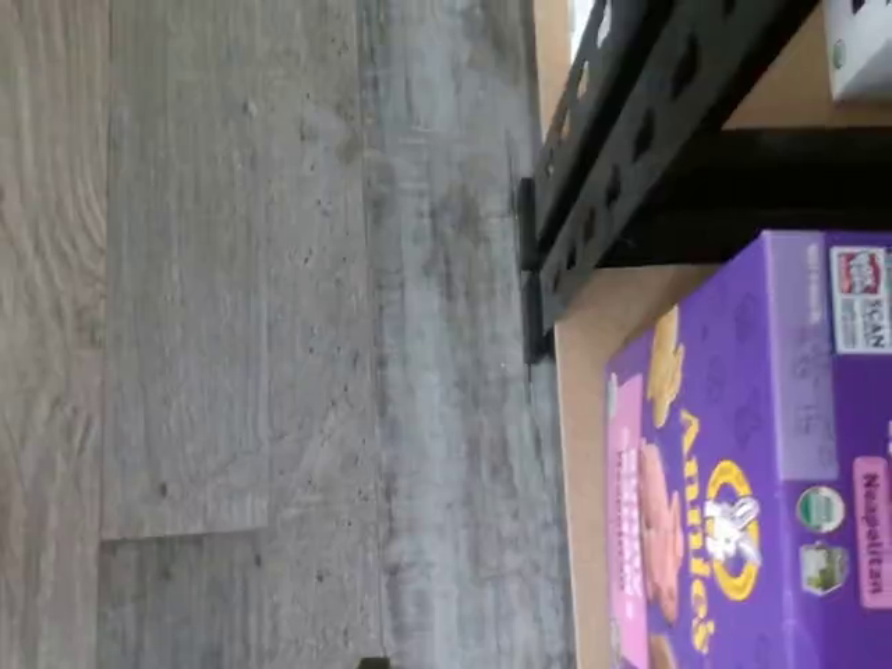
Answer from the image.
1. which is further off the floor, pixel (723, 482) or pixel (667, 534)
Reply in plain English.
It's pixel (723, 482).
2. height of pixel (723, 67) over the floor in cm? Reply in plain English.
Its height is 29.1 cm.
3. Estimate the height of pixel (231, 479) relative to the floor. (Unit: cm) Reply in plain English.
It's 0.0 cm up.
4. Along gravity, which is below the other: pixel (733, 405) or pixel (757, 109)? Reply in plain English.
It's pixel (757, 109).
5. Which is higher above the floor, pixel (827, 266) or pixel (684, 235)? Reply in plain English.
It's pixel (827, 266).
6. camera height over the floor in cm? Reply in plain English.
The camera is at 45.5 cm.
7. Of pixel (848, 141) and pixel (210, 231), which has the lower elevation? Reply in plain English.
It's pixel (210, 231).
